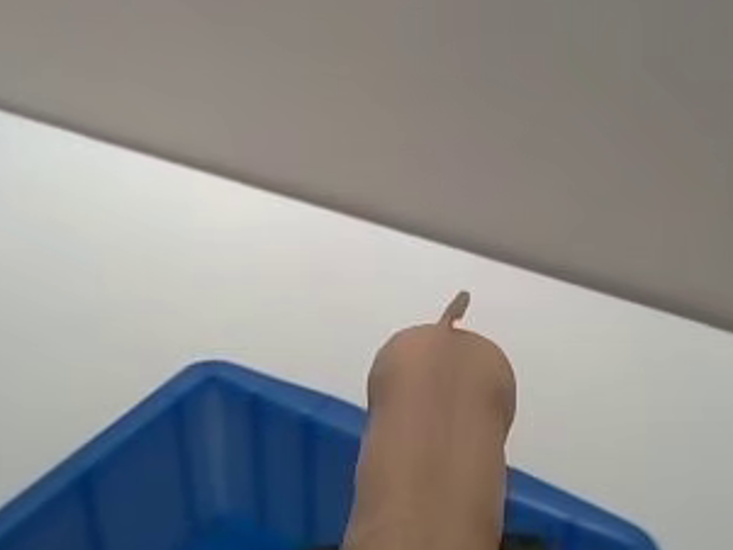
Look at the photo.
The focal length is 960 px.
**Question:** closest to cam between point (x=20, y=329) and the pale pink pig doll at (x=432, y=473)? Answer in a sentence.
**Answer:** Between point (x=20, y=329) and the pale pink pig doll at (x=432, y=473), the lens is nearest to the pale pink pig doll at (x=432, y=473).

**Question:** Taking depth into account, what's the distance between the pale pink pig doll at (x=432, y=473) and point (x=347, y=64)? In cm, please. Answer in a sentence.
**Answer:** The pale pink pig doll at (x=432, y=473) and point (x=347, y=64) sit about 43.4 cm from each other.

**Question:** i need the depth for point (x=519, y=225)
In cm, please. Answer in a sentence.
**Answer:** Measured from the camera, point (x=519, y=225) is 56.0 cm away.

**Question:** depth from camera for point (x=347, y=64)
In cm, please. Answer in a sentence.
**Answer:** From the lens, point (x=347, y=64) is about 57.0 cm away.

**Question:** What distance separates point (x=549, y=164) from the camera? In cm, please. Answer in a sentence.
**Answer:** The depth of point (x=549, y=164) is 53.4 cm.

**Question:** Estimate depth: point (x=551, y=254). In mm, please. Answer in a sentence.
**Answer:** The estimated depth of point (x=551, y=254) from the camera is 558 mm.

